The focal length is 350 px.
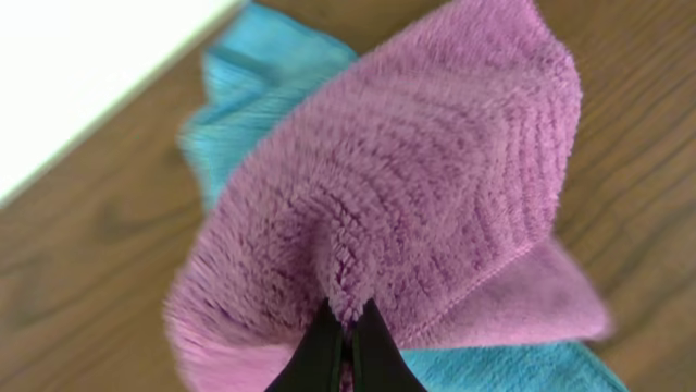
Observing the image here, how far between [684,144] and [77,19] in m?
0.375

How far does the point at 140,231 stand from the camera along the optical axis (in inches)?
9.96

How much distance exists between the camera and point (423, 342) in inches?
6.83

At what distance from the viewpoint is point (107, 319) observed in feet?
0.809

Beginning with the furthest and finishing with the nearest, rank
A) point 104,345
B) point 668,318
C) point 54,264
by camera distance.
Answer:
point 54,264, point 104,345, point 668,318

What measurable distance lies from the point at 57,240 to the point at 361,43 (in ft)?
0.890

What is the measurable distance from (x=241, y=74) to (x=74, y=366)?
0.778 ft

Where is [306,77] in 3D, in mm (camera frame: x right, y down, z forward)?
(-26, -78, 237)

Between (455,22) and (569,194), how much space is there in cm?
11.6

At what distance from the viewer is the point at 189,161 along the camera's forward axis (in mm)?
254

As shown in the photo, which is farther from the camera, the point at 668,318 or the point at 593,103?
the point at 593,103

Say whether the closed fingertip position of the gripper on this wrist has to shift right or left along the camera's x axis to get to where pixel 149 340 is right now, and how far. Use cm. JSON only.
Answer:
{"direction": "left", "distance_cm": 13.2}

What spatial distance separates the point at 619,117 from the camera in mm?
199

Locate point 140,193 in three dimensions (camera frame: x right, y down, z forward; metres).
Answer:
(-0.150, -0.001, 0.259)

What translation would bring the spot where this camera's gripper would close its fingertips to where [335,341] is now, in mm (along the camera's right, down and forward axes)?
(-2, -6, -26)

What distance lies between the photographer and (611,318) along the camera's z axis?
18.4 centimetres

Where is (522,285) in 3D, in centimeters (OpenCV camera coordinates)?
(9.1, 4.7, 18.0)

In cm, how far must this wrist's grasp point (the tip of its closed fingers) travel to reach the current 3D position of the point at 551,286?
14.0

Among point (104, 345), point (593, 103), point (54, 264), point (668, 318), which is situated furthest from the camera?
point (54, 264)

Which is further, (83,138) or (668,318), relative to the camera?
(83,138)

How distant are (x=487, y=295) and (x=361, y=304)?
0.384ft

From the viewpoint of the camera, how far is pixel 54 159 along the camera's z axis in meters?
0.282

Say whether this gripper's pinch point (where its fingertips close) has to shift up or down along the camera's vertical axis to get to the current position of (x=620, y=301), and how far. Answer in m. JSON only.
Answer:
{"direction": "down", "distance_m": 0.021}

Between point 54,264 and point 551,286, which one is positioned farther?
point 54,264

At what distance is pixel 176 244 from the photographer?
0.245m

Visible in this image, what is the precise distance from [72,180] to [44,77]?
0.250 ft

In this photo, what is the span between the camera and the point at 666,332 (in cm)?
17.8
